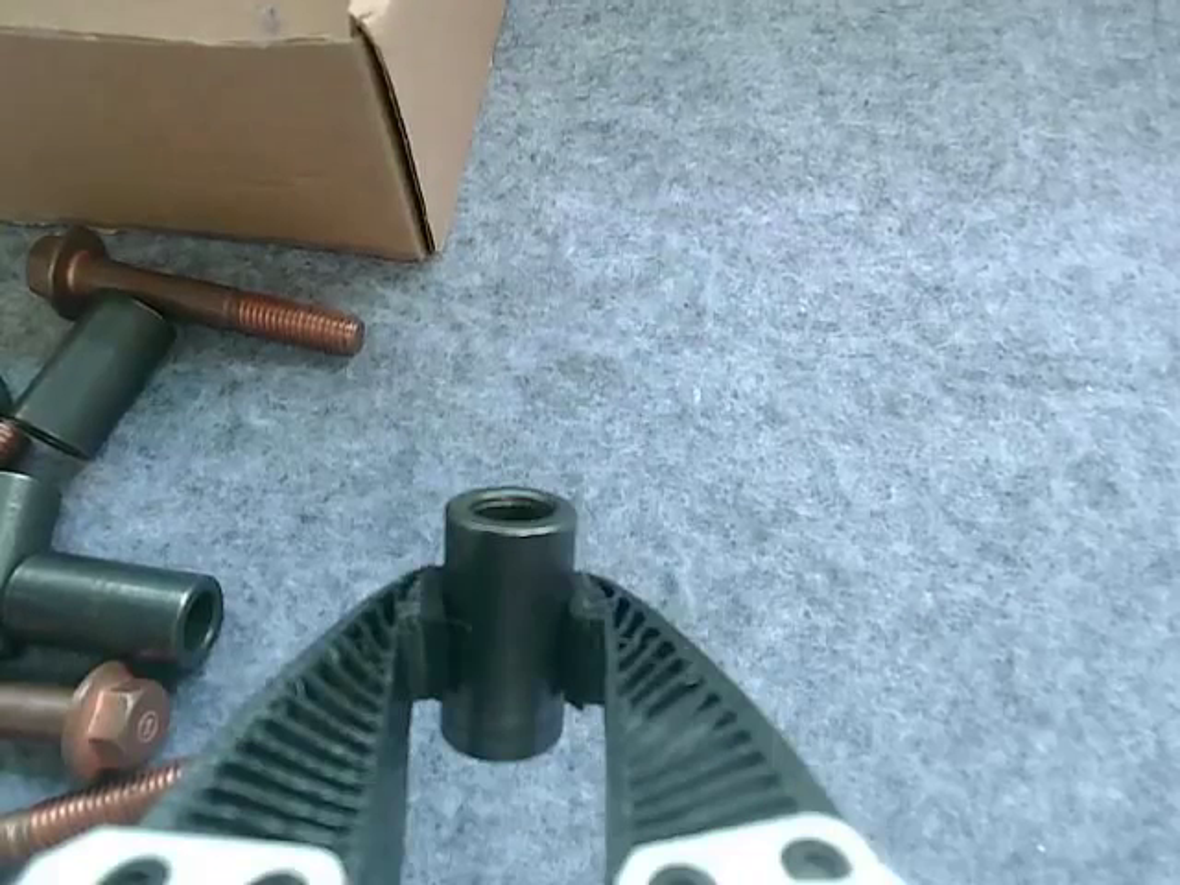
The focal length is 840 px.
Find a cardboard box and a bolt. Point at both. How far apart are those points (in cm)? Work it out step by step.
Cardboard box: at (297, 120), depth ≈ 15.4 cm
Bolt: at (107, 723), depth ≈ 13.8 cm
Gap in the image plane ≈ 10.7 cm
Depth gap = 15.4 − 13.8 = 1.6 cm
Straight-line distance = √(gap in the image plane² + depth gap²) = √(10.7² + 1.6²) = 10.8 cm
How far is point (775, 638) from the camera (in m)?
0.157
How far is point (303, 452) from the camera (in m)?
0.173
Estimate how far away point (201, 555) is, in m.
0.164
